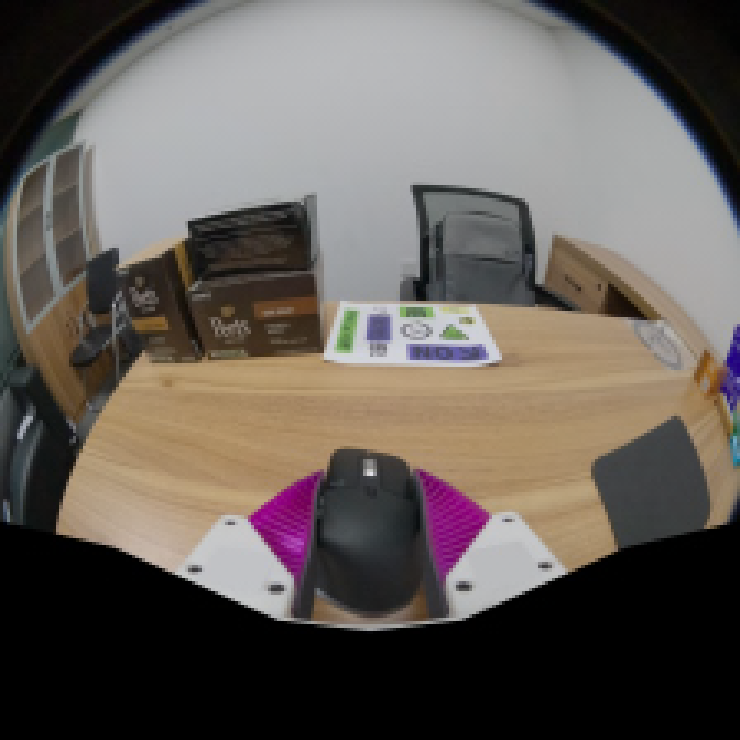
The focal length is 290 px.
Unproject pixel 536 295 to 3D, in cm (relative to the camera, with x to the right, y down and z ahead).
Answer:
(57.9, -25.4, 86.5)

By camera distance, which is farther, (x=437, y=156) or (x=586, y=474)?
(x=437, y=156)

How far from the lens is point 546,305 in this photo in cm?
90.8

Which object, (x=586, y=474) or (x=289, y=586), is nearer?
(x=289, y=586)

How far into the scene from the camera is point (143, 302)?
0.824 feet

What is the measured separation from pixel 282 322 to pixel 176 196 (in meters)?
1.629

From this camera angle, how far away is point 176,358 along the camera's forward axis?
30.8cm

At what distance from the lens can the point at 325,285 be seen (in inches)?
61.20

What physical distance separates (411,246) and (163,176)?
1.552 m

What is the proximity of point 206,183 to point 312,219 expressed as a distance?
1478 mm

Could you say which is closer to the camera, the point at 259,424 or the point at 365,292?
the point at 259,424

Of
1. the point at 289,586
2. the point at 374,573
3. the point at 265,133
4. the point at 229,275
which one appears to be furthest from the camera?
the point at 265,133

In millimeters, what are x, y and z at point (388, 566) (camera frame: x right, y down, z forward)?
(8, 86, 104)

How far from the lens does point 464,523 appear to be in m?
0.099

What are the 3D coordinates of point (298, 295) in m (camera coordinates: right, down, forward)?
(-0.071, -0.073, 0.277)

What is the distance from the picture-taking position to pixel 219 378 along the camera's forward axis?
0.963 ft

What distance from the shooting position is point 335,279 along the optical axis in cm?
153.1

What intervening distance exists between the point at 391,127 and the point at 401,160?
0.630 feet

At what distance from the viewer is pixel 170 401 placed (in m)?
0.263

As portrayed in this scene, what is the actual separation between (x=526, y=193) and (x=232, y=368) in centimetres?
161.4

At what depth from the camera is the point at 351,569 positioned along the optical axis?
0.336 feet

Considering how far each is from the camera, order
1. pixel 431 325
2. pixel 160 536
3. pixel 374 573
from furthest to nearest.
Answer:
1. pixel 431 325
2. pixel 160 536
3. pixel 374 573

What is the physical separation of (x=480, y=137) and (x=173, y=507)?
1.667 m
